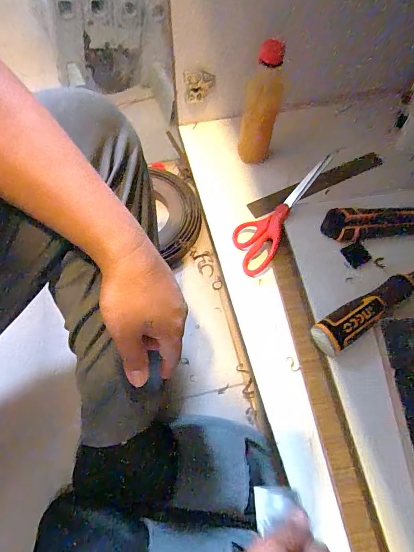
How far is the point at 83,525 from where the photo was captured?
0.392 meters

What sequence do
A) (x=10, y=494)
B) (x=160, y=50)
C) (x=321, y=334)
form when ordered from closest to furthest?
(x=321, y=334)
(x=10, y=494)
(x=160, y=50)

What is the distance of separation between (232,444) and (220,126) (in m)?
0.512

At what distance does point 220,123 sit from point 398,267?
1.264ft

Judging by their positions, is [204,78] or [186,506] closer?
[186,506]

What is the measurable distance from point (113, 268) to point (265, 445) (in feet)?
1.124

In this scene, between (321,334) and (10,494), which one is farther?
(10,494)

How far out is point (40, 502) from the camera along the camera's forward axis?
1.717 ft

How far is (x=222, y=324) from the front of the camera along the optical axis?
0.597 m

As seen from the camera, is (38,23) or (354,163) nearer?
(354,163)

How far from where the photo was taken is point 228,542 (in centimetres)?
40.3

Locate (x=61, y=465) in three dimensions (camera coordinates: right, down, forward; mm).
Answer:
(-228, 296, 549)

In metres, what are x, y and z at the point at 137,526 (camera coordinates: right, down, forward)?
(-0.079, 0.286, 0.400)

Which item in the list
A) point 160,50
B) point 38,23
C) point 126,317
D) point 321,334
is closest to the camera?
point 126,317

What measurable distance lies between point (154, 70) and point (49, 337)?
2.077 feet

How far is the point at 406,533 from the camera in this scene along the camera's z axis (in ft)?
1.037

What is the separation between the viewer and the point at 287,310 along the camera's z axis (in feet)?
1.450

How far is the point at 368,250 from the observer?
44.3cm

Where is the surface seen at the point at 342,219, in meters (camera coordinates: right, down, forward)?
(0.174, -0.072, 0.450)

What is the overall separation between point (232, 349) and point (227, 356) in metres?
0.016

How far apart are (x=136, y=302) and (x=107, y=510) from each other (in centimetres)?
27.7

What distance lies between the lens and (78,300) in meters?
0.377

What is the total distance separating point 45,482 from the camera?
0.535 meters
